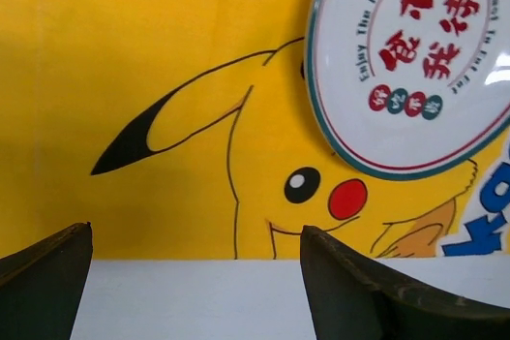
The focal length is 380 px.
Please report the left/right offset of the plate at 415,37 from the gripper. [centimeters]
14.4 cm to the right
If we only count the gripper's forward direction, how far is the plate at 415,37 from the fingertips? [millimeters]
160 mm
